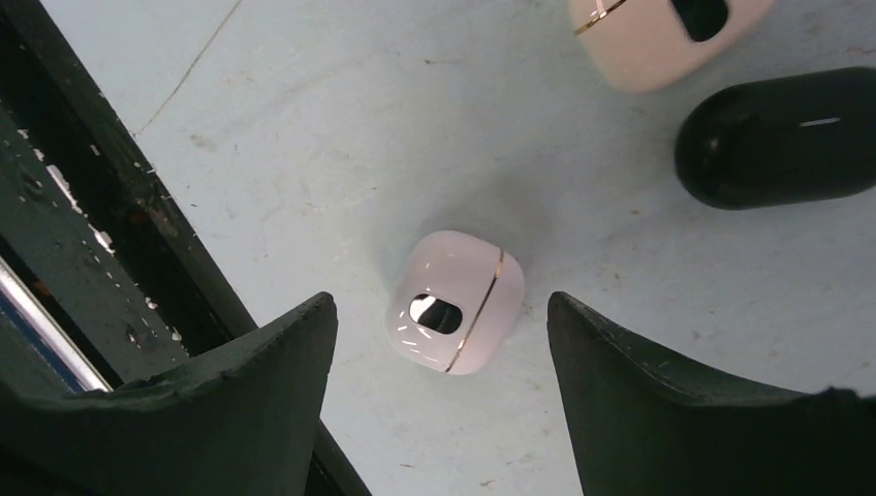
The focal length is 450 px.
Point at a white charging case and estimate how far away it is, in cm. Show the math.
Pixel: (455, 305)
Opposite edges: (430, 367), (482, 241)
Apparent span = √((482 - 430)² + (367 - 241)²) = 136 px
Actual span ≈ 5.0 cm
Depth = focal length · actual span / apparent span = 450 · 5.0 / 136 = 16.5 cm
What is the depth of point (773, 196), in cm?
13.8
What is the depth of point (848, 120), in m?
0.13
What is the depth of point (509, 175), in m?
0.16
